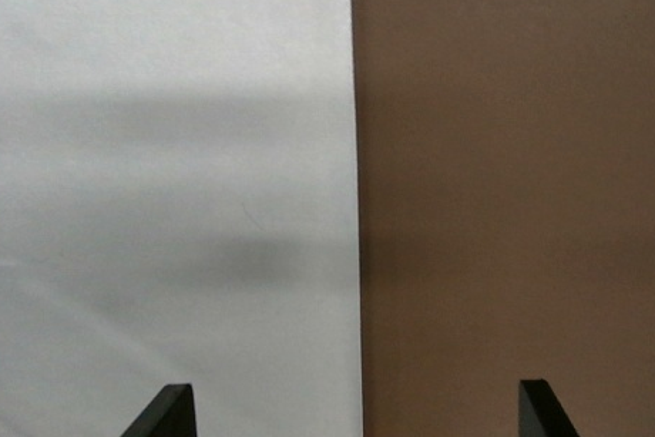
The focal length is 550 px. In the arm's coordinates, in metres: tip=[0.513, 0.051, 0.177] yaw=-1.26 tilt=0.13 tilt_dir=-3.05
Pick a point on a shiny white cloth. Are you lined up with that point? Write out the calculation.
Shiny white cloth: pixel (145, 158)
Spot straight below the gripper: (382, 214)
Offset right in the image: about -0.143 m
Offset up in the image: about 0.036 m
Image right, in the arm's axes = (cos(yaw), sin(yaw)) = (cos(-1.26), sin(-1.26)) = (0.306, -0.952)
Image up, in the arm's axes = (-sin(yaw), cos(yaw)) = (0.952, 0.306)
Move = offset right * image right + offset up * image up = -0.143 * (0.306, -0.952) + 0.036 * (0.952, 0.306) = (-0.009, 0.147) m
New position = tip + move = (0.513, 0.051) + (-0.009, 0.147) = (0.504, 0.198) m
Length of the move = sqrt((-0.009)^2 + 0.147^2) = 0.147 m
Lined up (within 0.02 m)? 0.147 >= 0.02, so no
